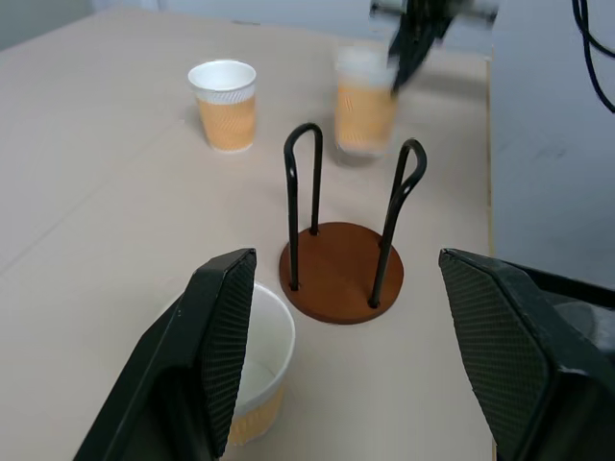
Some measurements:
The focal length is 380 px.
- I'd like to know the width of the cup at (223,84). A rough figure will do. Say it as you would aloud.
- six centimetres
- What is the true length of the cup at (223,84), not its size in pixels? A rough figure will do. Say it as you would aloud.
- ten centimetres
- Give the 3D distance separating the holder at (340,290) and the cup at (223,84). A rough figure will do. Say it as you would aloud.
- twenty-seven centimetres
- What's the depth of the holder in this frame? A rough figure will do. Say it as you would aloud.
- thirty centimetres
